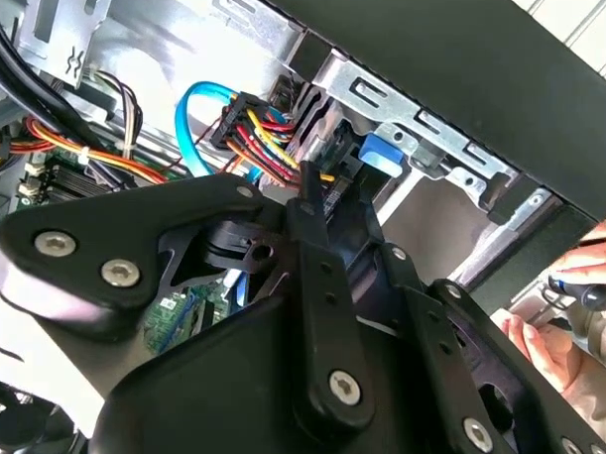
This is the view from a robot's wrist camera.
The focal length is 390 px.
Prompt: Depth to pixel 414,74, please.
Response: around 0.117m

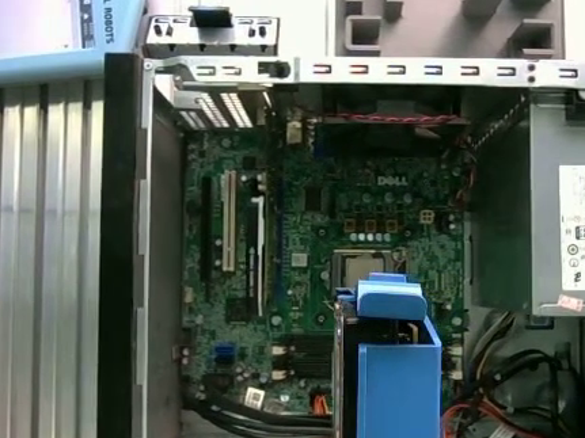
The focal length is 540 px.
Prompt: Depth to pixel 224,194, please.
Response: around 0.465m

